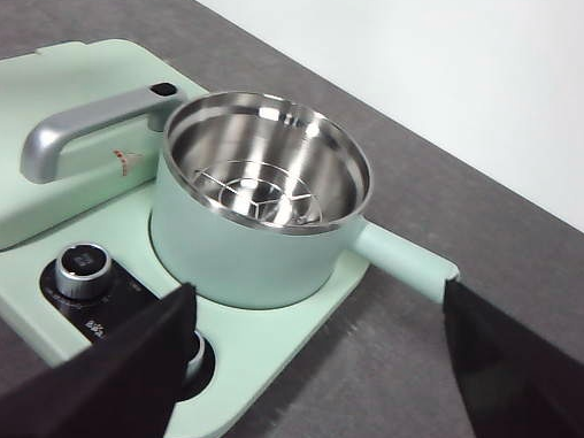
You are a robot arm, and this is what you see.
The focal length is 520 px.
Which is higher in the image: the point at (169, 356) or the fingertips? In the image, the fingertips appear higher than the point at (169, 356).
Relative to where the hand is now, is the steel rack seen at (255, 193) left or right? The steel rack seen at (255, 193)? left.
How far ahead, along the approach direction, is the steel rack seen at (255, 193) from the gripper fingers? 280 mm more.
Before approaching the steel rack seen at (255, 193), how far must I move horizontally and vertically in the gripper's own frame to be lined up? Go 52 mm left and 94 mm down.
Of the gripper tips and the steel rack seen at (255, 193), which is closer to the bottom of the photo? The gripper tips are closer to the bottom edge than the steel rack seen at (255, 193).
